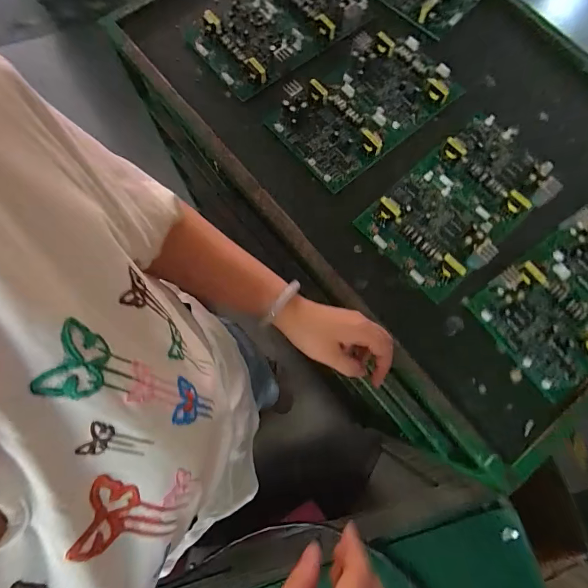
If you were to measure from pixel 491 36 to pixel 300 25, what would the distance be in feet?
0.95

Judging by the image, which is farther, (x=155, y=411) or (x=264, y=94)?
(x=264, y=94)

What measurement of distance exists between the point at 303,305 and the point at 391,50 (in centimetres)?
43.3

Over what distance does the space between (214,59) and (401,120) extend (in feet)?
0.96

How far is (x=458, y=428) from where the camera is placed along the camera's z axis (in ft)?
1.44

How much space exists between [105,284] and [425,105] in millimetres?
524

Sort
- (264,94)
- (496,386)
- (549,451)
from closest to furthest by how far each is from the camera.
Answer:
(496,386)
(264,94)
(549,451)

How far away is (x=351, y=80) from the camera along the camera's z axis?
1.809 ft

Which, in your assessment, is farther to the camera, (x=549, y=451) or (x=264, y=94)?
(x=549, y=451)

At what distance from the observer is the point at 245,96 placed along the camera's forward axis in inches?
21.59

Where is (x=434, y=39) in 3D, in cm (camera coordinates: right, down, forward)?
(21.8, -39.6, 58.2)

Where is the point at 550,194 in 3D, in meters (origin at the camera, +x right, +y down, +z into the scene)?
(0.337, -0.131, 0.491)

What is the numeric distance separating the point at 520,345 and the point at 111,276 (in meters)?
0.46

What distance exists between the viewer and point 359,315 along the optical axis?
0.41m

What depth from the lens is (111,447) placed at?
0.20 metres

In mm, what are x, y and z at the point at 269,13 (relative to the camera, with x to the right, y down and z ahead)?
(-38, -436, 583)

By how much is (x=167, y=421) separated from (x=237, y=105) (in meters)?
0.48

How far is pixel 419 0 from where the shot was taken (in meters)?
0.59

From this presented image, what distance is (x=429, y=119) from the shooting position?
0.54 m

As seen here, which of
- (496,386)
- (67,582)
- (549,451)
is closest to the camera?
(67,582)

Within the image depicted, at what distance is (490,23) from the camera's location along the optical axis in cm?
57.6

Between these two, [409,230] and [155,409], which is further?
[409,230]

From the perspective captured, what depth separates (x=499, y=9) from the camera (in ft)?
1.90
